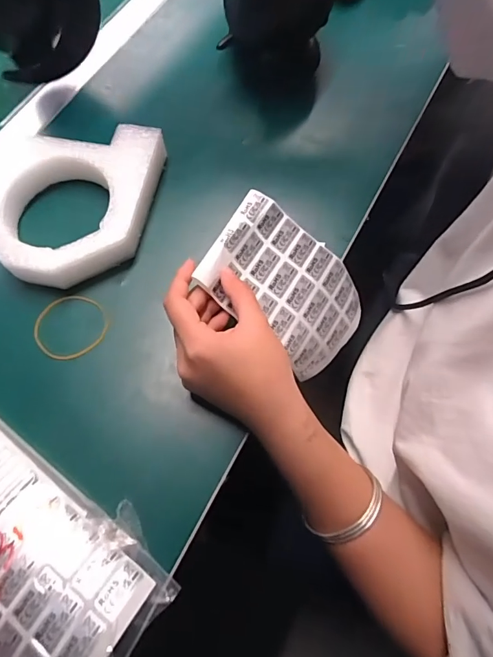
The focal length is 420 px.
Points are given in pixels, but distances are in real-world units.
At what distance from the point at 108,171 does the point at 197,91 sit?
0.196 m

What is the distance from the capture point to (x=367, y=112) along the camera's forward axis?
0.438 metres

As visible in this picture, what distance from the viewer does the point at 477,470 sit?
268mm

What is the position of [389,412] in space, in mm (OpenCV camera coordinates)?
(127, 74, 406)

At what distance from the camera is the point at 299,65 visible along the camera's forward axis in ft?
1.432

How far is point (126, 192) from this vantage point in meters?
0.356

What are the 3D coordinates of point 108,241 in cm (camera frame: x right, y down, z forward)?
(-11.9, -7.5, 34.0)

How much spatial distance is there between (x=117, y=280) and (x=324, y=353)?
195 mm

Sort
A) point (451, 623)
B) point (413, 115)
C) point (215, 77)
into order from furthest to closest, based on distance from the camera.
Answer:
point (215, 77) > point (413, 115) > point (451, 623)

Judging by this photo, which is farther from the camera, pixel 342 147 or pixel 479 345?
pixel 342 147

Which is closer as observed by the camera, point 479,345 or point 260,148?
point 479,345

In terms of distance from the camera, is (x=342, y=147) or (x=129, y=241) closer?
(x=129, y=241)

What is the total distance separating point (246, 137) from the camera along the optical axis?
0.439 m

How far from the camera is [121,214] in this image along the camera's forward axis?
1.144 ft

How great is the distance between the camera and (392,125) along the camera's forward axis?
17.05 inches

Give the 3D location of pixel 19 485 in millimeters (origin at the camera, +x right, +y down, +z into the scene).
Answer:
(-161, 109, 290)

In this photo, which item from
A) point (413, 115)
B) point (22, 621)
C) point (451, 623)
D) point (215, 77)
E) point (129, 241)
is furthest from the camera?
point (215, 77)

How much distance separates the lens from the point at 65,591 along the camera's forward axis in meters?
0.268

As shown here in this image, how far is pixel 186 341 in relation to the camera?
281 mm

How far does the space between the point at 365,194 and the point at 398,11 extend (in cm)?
23.1

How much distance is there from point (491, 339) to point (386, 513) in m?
0.159

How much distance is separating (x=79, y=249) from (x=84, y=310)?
5.5 centimetres

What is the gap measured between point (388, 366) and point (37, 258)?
1.086 feet
